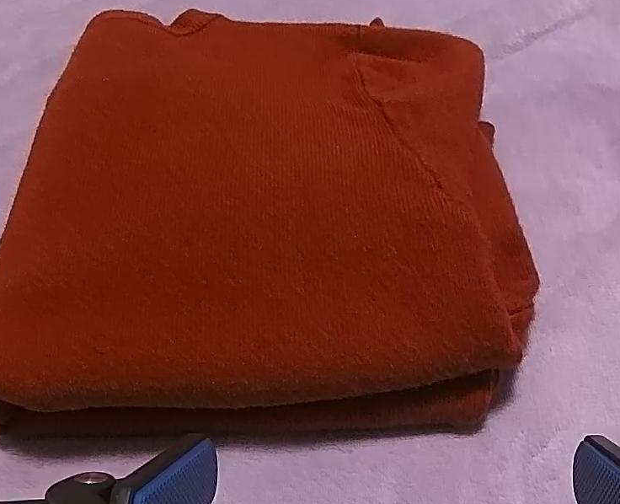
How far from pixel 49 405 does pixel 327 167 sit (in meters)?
0.150

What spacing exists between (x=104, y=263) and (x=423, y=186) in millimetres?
132

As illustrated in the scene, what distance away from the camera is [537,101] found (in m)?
0.349

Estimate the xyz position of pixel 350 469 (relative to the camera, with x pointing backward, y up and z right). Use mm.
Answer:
(-231, -83, 14)

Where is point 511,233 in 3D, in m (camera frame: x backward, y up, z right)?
(-0.259, 0.008, 0.086)

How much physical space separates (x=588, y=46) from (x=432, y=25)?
107mm

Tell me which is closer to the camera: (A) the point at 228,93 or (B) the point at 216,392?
(B) the point at 216,392

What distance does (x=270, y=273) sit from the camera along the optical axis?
9.33 inches

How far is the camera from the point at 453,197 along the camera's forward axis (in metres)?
0.249

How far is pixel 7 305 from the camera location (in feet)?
0.789

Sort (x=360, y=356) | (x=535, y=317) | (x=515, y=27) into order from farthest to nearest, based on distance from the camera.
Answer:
(x=515, y=27)
(x=535, y=317)
(x=360, y=356)

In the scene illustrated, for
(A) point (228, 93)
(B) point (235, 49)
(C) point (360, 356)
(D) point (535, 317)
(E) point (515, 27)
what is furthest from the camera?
(E) point (515, 27)

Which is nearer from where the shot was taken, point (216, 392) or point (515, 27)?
point (216, 392)

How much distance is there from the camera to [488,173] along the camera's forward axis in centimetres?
27.7

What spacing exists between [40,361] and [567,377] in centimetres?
21.4

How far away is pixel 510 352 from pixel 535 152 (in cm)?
14.6

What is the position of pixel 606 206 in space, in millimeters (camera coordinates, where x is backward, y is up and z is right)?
(-299, 26, 153)

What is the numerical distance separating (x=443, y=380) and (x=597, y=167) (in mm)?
165

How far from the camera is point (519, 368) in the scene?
249mm

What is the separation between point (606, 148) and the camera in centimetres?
32.3

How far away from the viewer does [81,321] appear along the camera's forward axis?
0.232 metres

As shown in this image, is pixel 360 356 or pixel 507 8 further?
pixel 507 8

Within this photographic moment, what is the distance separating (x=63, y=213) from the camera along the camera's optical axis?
0.847 ft
